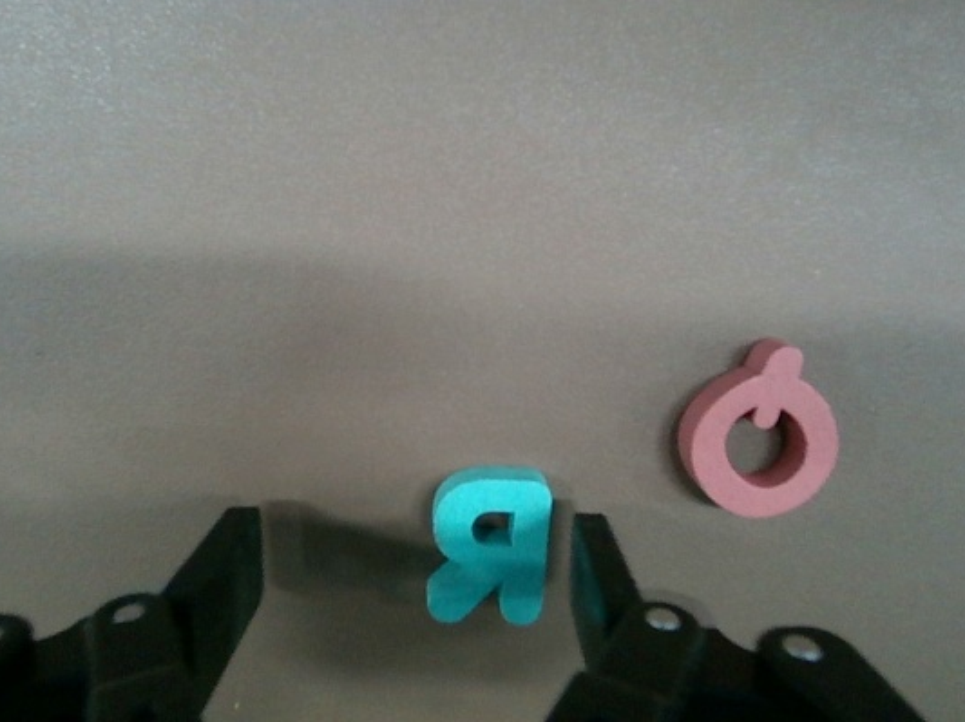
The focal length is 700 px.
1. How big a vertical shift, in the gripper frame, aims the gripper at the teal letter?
0.6 cm up
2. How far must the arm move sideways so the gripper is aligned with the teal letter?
1.8 cm right
